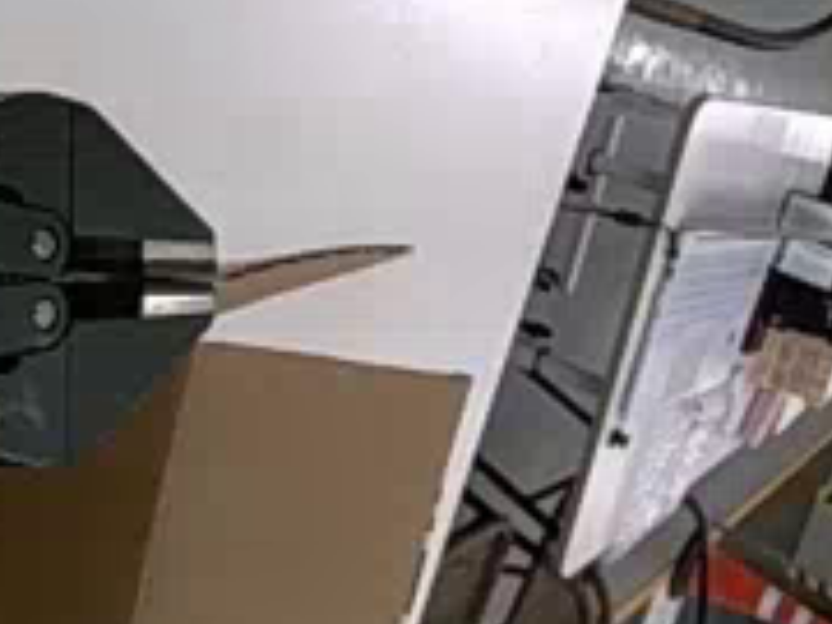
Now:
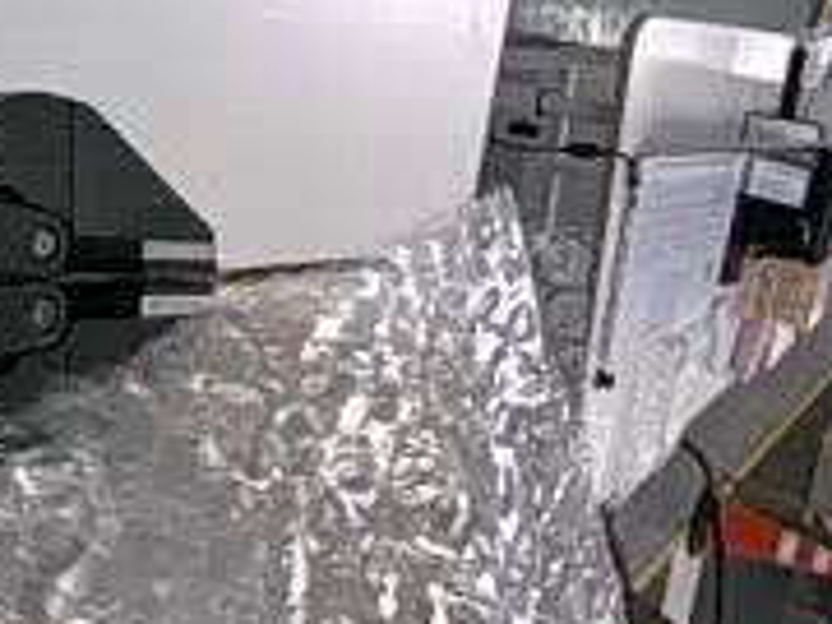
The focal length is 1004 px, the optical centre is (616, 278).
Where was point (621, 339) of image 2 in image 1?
[640, 402]
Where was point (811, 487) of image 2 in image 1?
[798, 544]
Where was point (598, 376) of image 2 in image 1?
[613, 435]
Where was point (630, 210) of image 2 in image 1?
[666, 280]
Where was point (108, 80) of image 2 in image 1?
[228, 179]
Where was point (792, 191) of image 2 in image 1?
[822, 272]
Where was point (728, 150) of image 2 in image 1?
[765, 226]
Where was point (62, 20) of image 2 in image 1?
[198, 127]
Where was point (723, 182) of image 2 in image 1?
[757, 256]
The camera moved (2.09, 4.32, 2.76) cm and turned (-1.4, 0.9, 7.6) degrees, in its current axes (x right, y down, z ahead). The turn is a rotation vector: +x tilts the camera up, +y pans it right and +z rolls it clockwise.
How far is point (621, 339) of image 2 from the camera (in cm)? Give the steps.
In image 1: (640, 402)
Lens distortion: small
With the camera's turn undone = (640, 402) rotated by (1.4, -0.9, -7.6) degrees = (639, 374)
Shift in y = 374 - 339 = 35 px
Pixels from centre = 374 - 278 = 96 px
Depth = (focal length · move down - pixels from centre · move ahead) / shift = (1004 · 4.32 - 96 · 2.76) / 35 = (4337.28 - 264.96) / 35 = 4072.32 / 35 = 116.4 cm
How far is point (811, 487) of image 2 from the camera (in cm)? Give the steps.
In image 1: (798, 544)
Lens distortion: small
With the camera's turn undone = (798, 544) rotated by (1.4, -0.9, -7.6) degrees = (812, 492)
Shift in y = 492 - 487 = 5 px, too small to triangulate
Depth ≈ 830.7 cm
